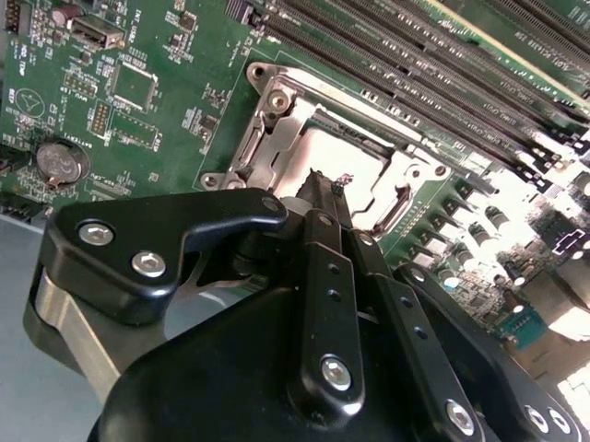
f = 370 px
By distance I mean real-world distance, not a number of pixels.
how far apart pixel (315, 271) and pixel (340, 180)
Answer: Estimated: 3 in.
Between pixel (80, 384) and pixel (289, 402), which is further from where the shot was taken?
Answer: Probably pixel (80, 384).
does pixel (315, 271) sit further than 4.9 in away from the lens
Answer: No.
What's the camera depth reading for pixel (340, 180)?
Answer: Its depth is about 7 in.
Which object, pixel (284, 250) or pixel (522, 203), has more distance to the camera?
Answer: Looks like pixel (522, 203).
